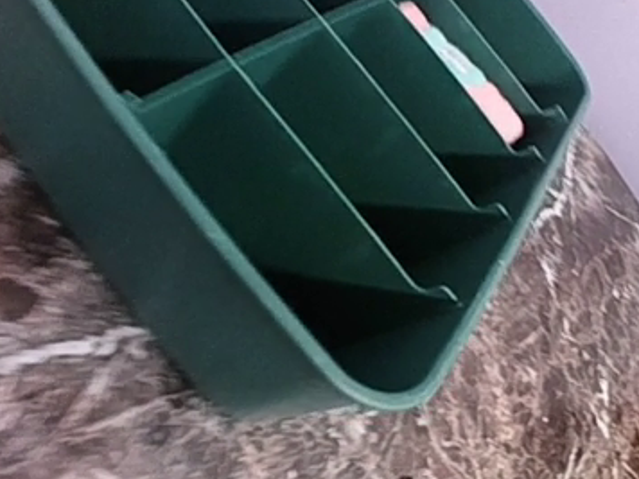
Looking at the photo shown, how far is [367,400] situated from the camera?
15.7 cm

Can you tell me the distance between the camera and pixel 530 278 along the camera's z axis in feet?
1.24

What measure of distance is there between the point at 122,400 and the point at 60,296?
4.2 centimetres

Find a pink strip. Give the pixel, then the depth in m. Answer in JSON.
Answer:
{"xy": [460, 72], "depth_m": 0.310}

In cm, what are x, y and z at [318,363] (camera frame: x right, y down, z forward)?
(0.0, 3.1, 15.4)

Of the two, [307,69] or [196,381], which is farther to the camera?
[307,69]

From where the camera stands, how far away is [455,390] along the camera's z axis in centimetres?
29.9

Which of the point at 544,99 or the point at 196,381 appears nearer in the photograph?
the point at 196,381

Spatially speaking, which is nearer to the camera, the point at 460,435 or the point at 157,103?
the point at 157,103

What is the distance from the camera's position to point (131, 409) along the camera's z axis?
203 millimetres

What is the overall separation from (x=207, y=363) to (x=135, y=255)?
0.04 metres

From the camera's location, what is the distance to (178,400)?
215 millimetres

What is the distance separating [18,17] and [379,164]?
159 mm

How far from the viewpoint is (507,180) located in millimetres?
291

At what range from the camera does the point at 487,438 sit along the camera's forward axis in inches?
11.77

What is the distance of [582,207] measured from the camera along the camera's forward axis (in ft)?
1.53

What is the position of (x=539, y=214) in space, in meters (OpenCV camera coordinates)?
(0.157, -0.016, 0.422)

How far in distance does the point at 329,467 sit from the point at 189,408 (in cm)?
6.4
